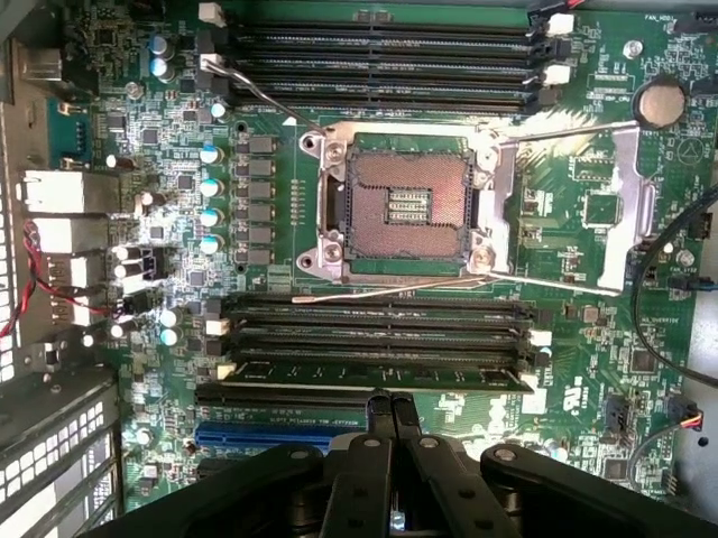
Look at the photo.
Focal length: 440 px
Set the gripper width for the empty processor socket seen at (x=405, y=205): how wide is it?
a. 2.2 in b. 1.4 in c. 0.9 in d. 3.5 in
a

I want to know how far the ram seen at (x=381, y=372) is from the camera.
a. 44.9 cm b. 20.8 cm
b

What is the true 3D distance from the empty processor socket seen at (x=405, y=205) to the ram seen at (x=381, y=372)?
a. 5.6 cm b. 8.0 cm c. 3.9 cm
b

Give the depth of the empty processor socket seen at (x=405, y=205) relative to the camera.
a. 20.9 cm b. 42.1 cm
a

